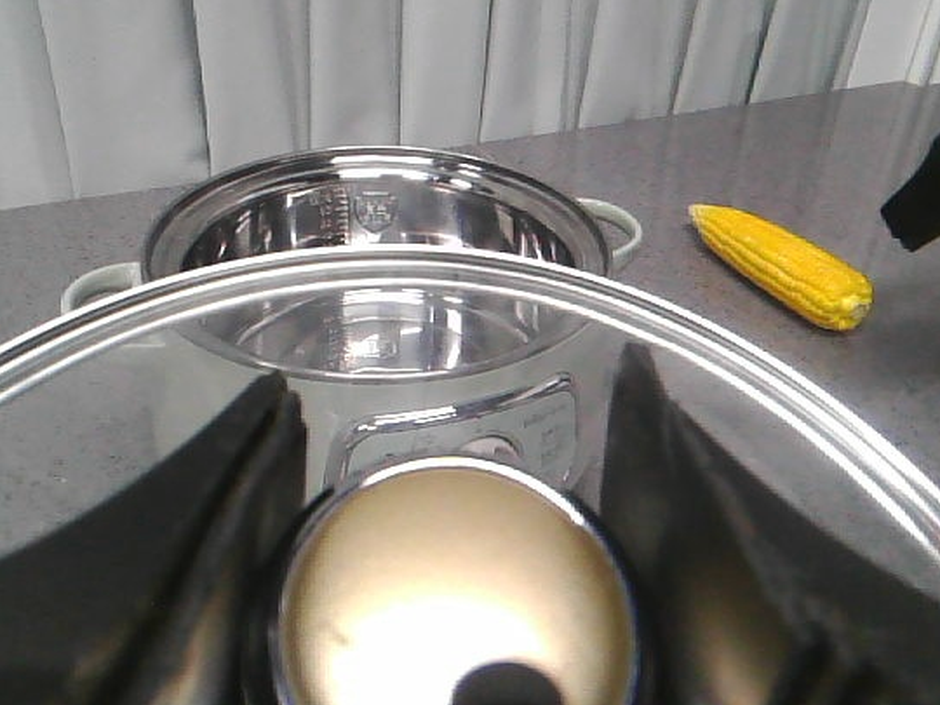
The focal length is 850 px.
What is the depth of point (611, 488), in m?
0.12
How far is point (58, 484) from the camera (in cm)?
46.1
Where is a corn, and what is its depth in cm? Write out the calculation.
Location: (780, 267)
Edges: (760, 290), (795, 234)
Apparent size = sqrt((795 - 760)^2 + (290 - 234)^2) = 66 px
Real size ≈ 5.1 cm
Distance from the camera = focal length * real size / apparent size = 850 * 5.1 / 66 = 65.7 cm
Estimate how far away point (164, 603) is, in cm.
7.0
